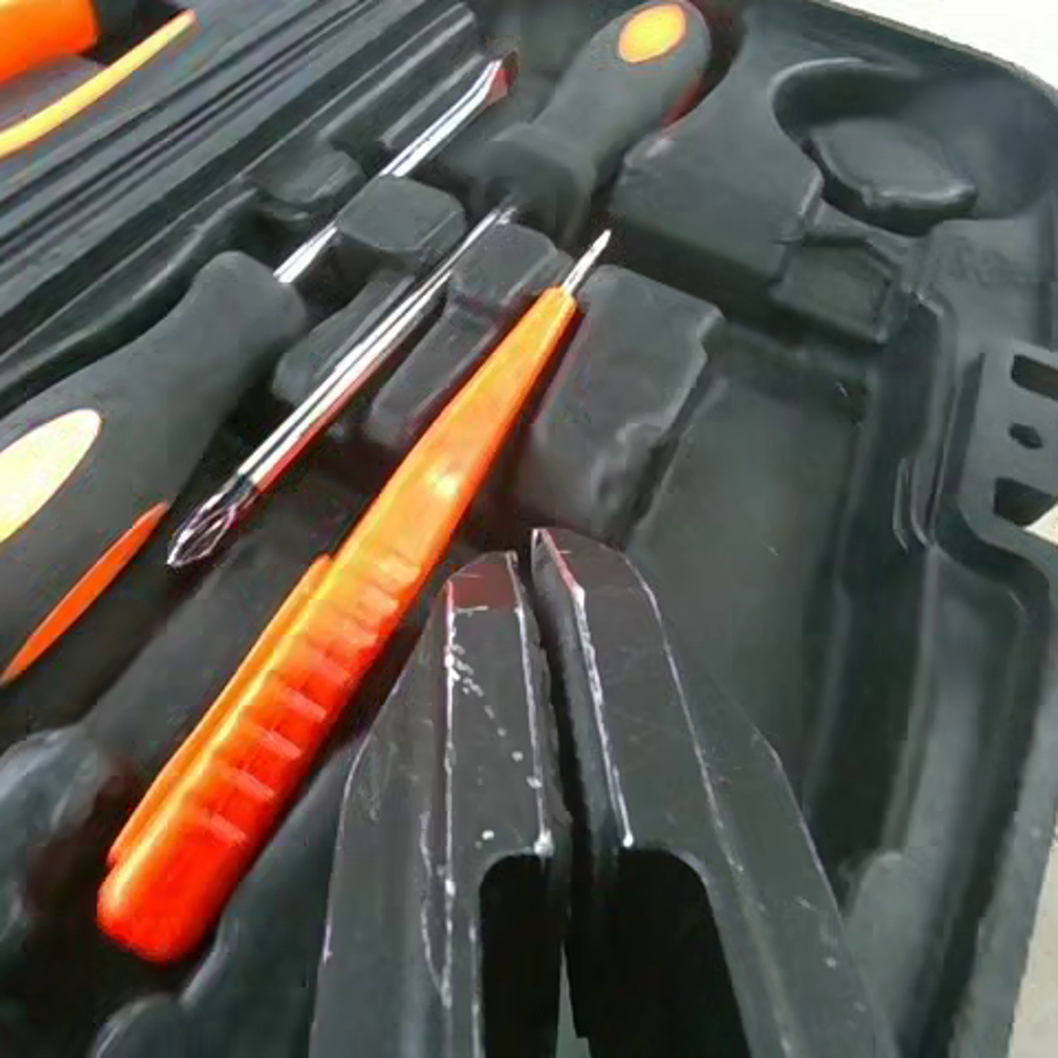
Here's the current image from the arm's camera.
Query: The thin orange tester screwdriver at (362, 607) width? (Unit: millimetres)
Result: 12 millimetres
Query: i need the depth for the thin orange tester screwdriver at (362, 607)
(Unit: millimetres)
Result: 101 millimetres
